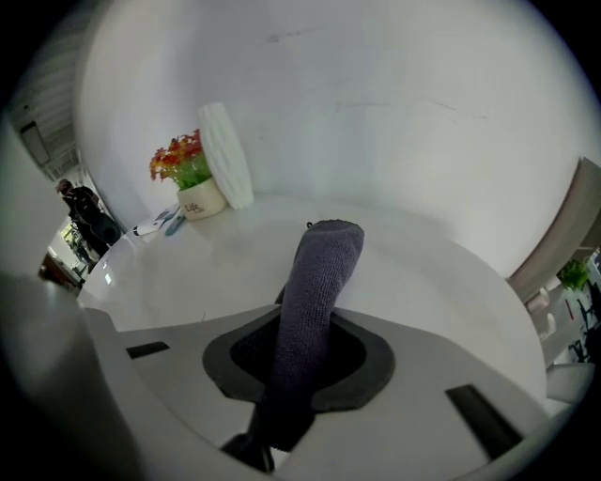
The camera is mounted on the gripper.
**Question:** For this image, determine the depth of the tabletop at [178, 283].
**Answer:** 162 mm

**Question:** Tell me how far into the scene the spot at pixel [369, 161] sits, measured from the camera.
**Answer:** 228 mm

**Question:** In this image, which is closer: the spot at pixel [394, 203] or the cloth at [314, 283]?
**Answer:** The cloth at [314, 283]

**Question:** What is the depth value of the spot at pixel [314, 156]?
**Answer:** 251 mm

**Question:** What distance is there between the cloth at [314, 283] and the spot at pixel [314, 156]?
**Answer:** 256 mm

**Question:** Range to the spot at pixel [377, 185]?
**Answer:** 253 mm

